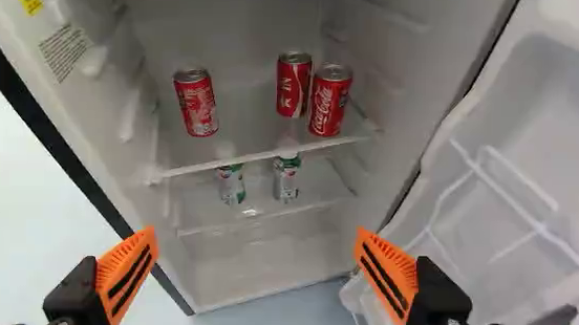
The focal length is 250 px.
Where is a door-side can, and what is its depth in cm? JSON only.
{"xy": [329, 101], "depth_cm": 37.9}
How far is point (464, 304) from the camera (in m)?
0.108
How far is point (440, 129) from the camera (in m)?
0.247
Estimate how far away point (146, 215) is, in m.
0.357
